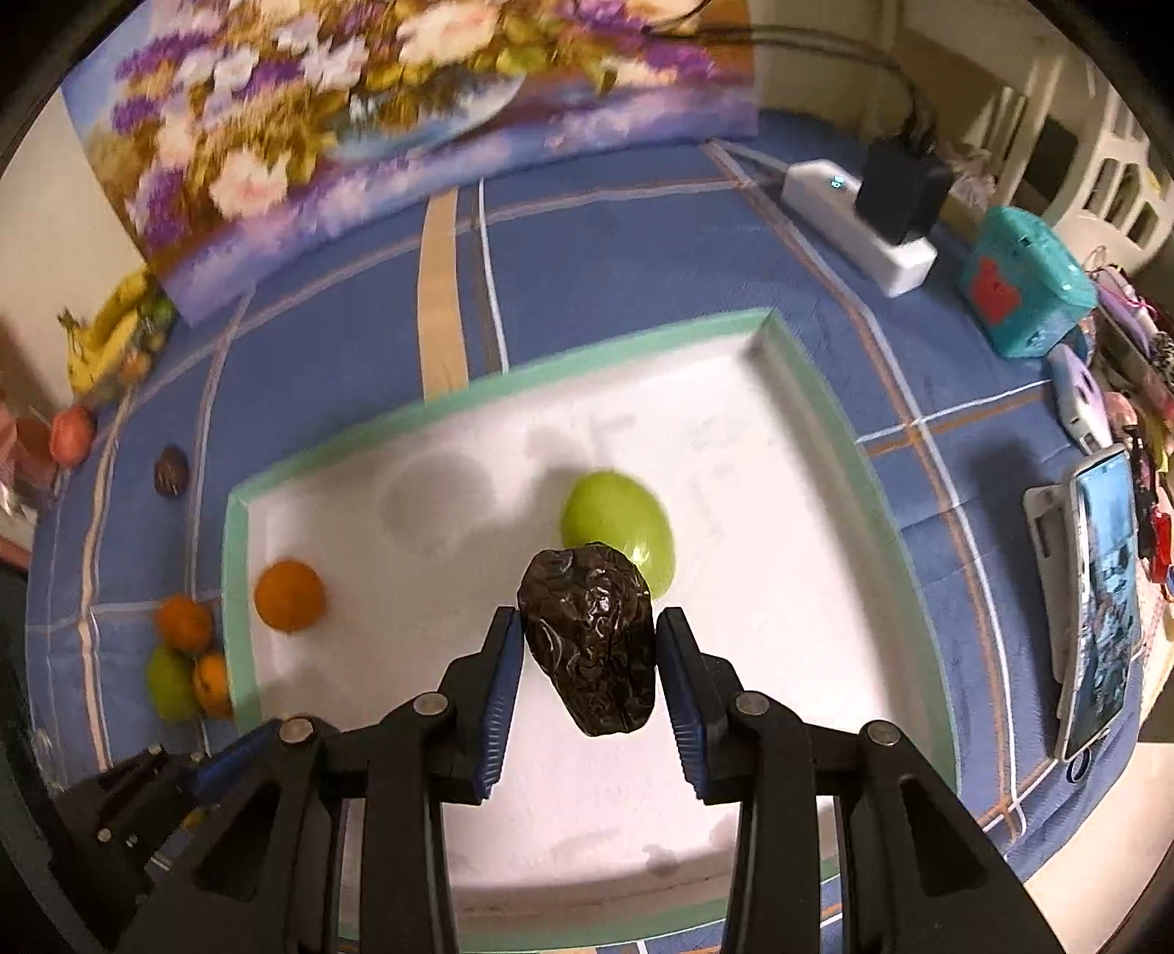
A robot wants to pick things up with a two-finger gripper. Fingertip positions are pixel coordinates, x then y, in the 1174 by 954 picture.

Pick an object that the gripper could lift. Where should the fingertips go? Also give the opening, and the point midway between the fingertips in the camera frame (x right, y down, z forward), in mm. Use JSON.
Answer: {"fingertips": [[294, 658], [313, 544]], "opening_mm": 56, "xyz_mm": [-133, 46, 178]}

